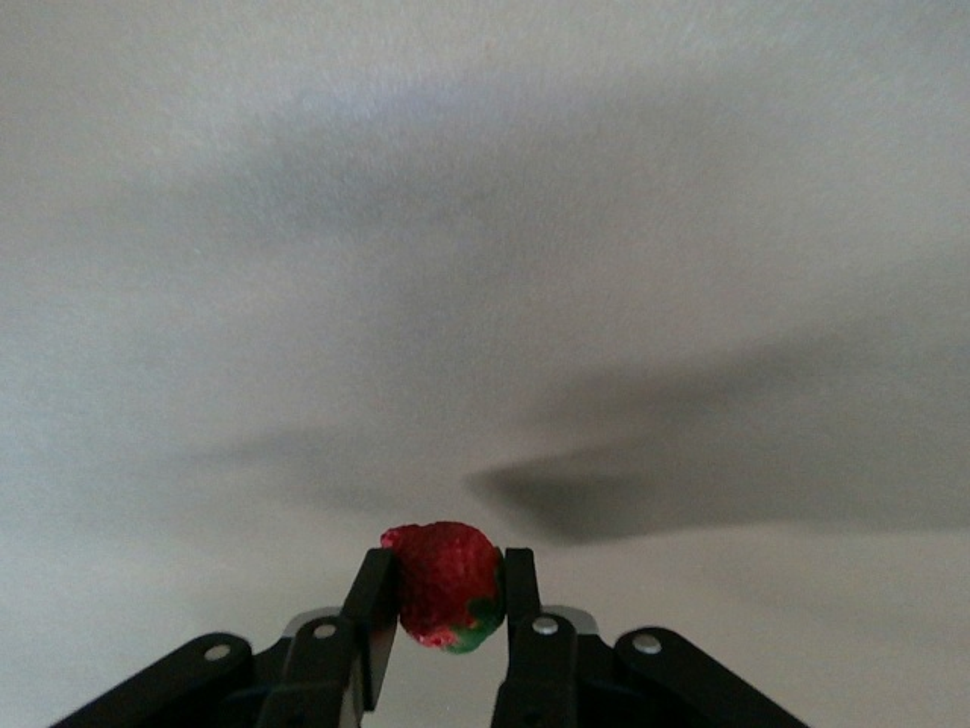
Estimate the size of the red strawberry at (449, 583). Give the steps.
Actual span ≈ 3.2 cm
Opposite edges: (435, 524), (466, 650)
Span in the image = √((466 - 435)² + (650 - 524)²) = 130 px
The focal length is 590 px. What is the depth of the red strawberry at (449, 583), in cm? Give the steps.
Distance = focal length · actual span / span in the image = 590 · 3.2 / 130 = 14.5 cm
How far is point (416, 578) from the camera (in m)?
0.15
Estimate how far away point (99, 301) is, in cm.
19.5
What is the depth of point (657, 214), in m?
0.14
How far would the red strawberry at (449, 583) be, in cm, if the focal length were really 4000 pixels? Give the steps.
Distance = focal length · actual span / span in the image = 4000 · 3.2 / 130 = 98.5 cm
